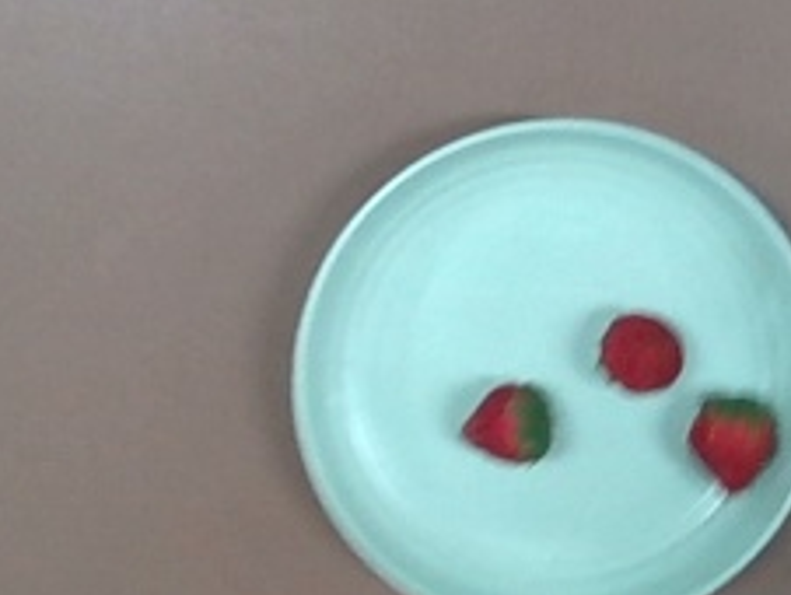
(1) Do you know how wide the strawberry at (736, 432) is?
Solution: 1.2 inches
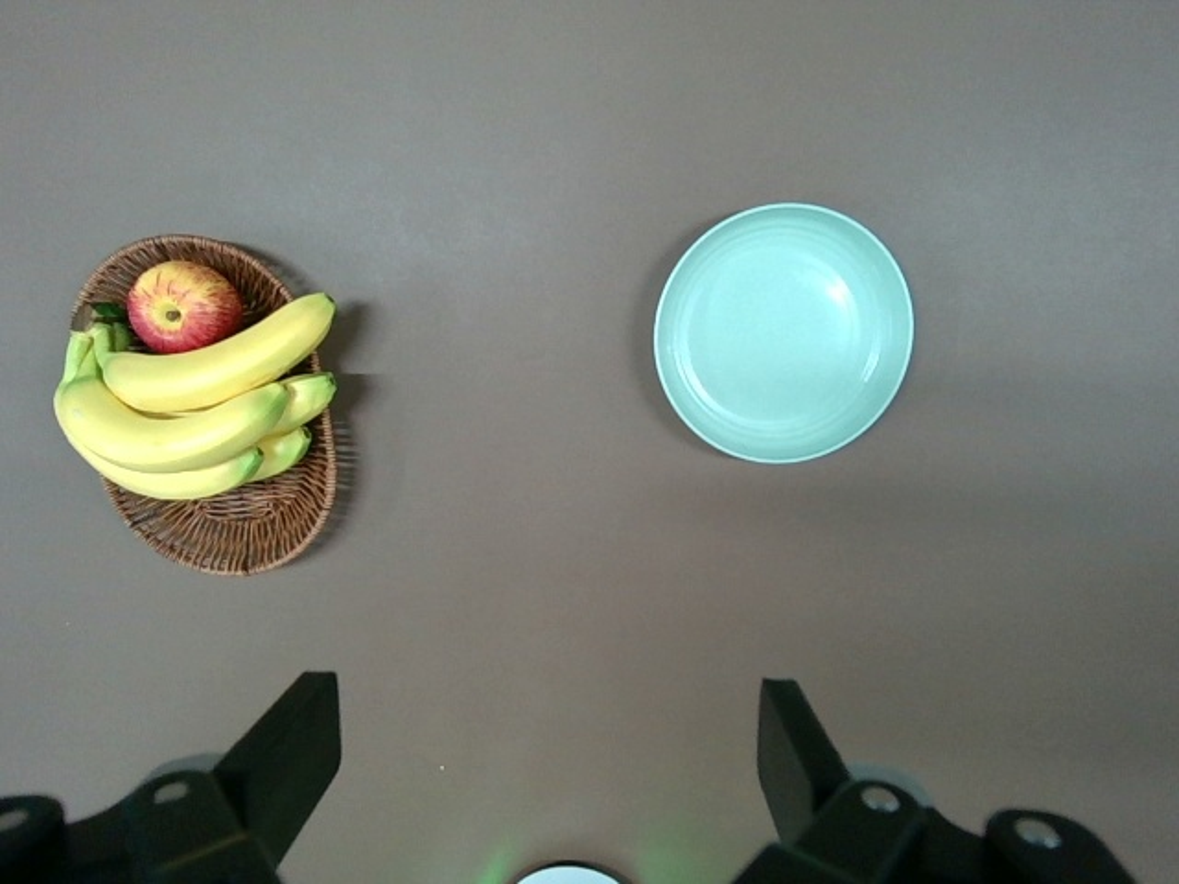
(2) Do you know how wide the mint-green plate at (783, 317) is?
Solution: 7.8 inches
